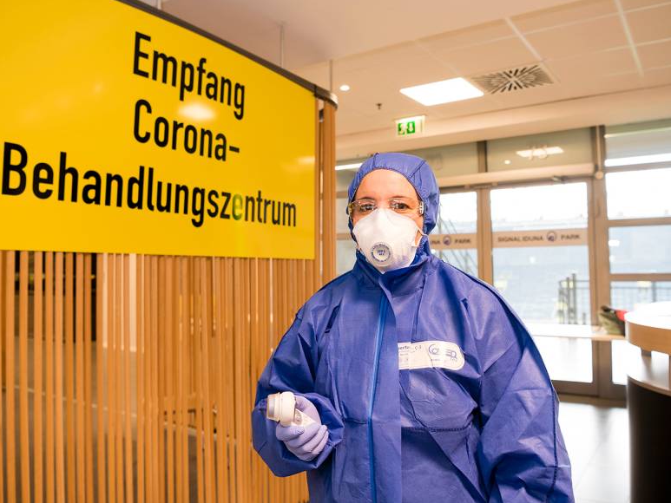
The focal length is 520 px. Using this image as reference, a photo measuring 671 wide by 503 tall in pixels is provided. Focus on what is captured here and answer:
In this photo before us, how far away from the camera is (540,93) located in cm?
535

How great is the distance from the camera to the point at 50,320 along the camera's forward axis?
1.91m

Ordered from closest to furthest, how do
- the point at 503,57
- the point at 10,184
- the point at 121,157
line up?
the point at 10,184 < the point at 121,157 < the point at 503,57

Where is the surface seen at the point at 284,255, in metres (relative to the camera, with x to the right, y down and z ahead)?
(-0.30, 0.02, 3.04)

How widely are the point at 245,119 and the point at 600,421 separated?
15.2ft

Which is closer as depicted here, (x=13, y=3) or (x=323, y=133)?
(x=13, y=3)

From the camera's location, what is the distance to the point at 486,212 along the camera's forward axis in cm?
686

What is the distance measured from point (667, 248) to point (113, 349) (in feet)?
19.0

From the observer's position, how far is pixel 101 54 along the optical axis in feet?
6.72

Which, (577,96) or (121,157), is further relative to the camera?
(577,96)

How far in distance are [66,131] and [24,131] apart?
155 mm

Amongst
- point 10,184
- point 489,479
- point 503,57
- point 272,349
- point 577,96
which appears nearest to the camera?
point 489,479

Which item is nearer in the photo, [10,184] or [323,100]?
[10,184]

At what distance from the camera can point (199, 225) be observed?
2.46 metres

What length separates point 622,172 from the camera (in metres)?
5.92

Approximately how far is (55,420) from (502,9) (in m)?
3.03

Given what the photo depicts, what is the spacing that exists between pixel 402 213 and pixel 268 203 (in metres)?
1.67

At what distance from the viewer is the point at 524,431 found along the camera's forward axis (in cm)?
112

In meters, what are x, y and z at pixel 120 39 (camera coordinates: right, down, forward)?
(-0.89, -0.88, 2.12)

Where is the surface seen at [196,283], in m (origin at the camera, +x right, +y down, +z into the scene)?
(-0.67, 0.15, 2.48)

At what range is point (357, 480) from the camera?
1.15m

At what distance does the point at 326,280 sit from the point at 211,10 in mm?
1775

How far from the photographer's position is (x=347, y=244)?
8.04 meters
